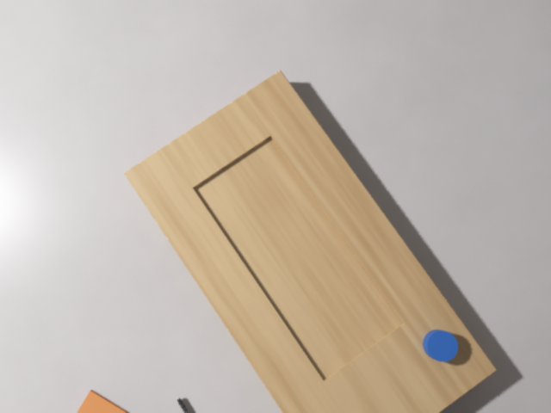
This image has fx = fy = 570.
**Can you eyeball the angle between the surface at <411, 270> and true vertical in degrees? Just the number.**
90

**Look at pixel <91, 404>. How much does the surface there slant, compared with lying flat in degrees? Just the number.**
0

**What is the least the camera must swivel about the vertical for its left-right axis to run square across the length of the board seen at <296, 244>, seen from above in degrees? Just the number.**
34

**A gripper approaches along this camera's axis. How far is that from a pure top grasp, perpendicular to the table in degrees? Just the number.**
8

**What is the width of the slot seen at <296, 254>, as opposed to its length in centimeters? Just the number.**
5

